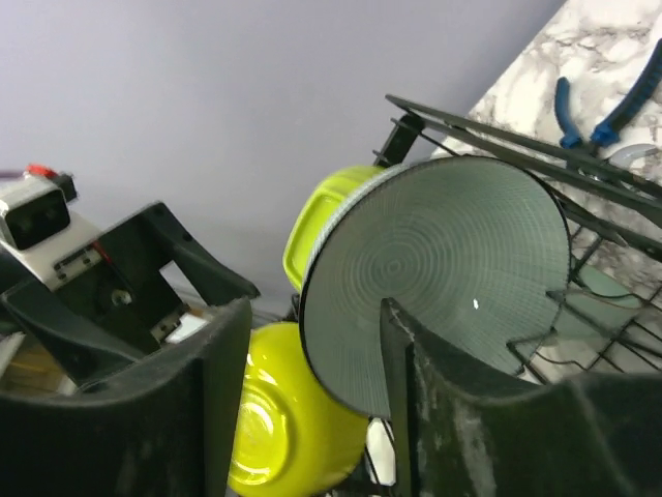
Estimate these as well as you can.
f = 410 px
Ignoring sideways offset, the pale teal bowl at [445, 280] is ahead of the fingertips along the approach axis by 2.2 centimetres.
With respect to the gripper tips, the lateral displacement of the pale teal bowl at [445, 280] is 5.4 centimetres to the right.
